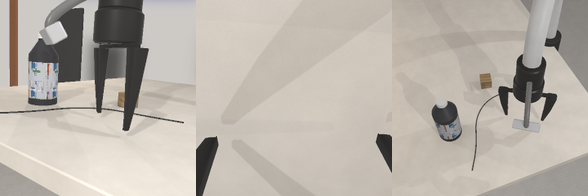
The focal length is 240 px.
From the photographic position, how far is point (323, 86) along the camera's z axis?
153 millimetres

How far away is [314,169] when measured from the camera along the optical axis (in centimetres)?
18.8

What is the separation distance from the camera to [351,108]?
6.40 inches

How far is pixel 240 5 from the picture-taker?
0.128 meters

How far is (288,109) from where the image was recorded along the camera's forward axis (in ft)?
0.526

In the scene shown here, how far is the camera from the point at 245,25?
13.3cm

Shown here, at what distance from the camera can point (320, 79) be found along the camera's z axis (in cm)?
15.1

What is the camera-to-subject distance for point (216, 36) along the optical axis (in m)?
0.134

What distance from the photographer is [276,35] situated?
13.6cm
